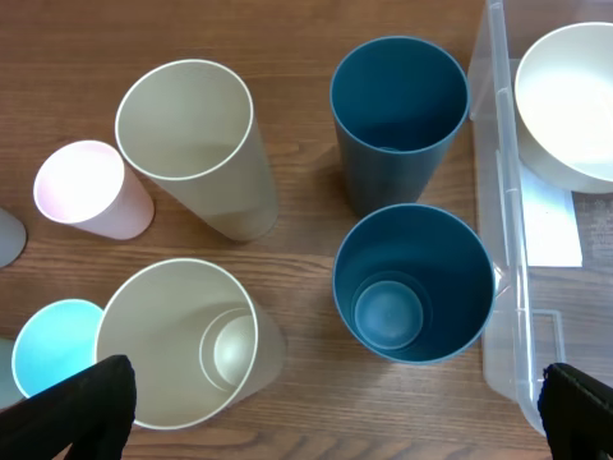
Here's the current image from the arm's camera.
**Which vertical rule-of-thirds line is the pink cup at <91, 197> nearer to: left or right?**
left

**To centre the light blue cup at <56, 336> by trimming the frame, which side should I trim, left or right?**
right

**Which vertical edge of the frame is the closest one to the pink cup at <91, 197>, right or left?**
left

